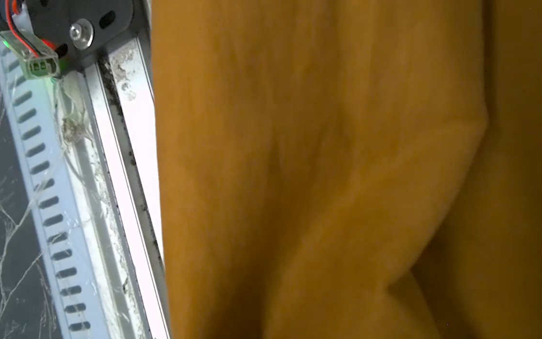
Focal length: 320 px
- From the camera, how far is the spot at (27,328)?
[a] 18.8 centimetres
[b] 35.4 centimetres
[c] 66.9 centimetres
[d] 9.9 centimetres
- a
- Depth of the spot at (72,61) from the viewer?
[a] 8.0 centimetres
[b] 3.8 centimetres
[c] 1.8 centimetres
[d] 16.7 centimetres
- d
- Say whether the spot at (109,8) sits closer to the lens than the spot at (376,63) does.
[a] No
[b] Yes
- a
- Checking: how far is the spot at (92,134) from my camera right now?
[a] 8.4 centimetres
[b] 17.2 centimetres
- b
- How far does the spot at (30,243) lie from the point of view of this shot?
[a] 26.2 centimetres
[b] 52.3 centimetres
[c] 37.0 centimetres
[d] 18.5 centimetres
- d
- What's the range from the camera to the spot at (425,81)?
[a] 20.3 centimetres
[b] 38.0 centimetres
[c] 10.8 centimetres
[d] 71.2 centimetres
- c
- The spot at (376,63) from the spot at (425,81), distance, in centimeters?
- 1.5 centimetres
